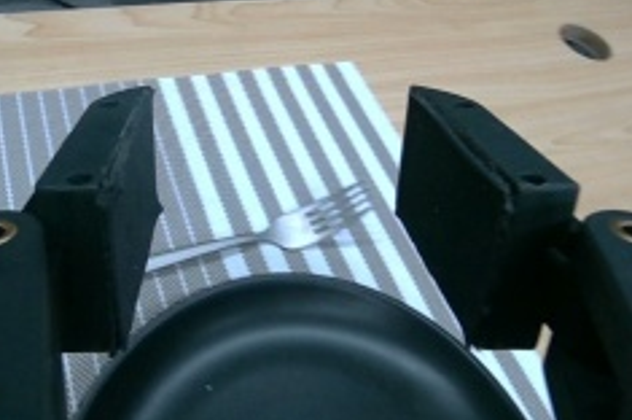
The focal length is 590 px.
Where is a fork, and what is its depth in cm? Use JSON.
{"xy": [313, 222], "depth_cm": 34.1}
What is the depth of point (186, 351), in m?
0.264
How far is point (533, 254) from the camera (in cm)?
8.1
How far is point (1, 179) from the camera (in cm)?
32.1
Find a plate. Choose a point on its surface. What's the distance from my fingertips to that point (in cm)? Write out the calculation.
Where the fingertips would meet: at (270, 131), depth: about 10.8 cm
Plate: at (289, 378), depth: about 27.5 cm
Forward = object depth - fingertip depth = 27.5 - 10.8 = 16.7 cm
Right of the fingertips: about 1.6 cm
Down from the fingertips: about 10.9 cm
Distance = sqrt(forward^2 + right^2 + down^2) = sqrt(16.7^2 + 1.6^2 + 10.9^2) = 20.0 cm
